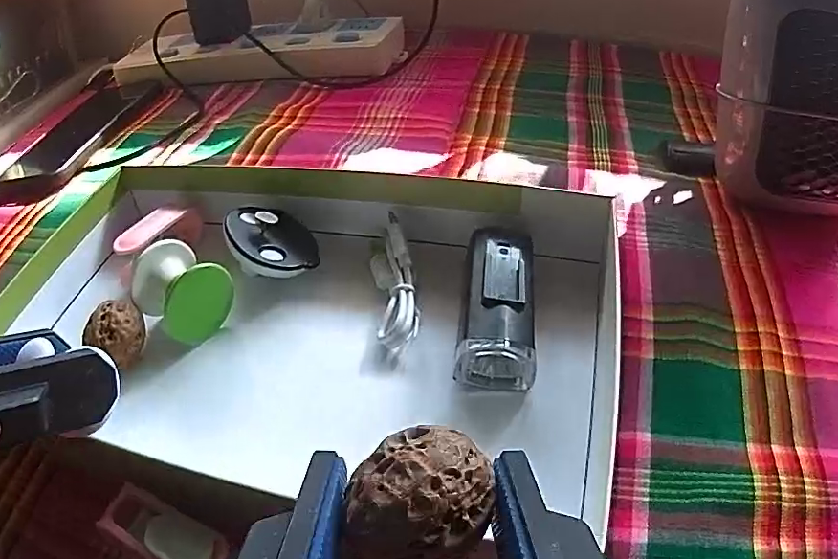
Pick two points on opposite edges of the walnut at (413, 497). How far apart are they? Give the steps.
Real size ≈ 2.6 cm
Edges: (369, 456), (470, 550)
Apparent size = √((470 - 369)² + (550 - 456)²) = 138 px
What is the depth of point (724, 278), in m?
0.238
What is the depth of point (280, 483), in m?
0.183
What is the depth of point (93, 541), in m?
0.169
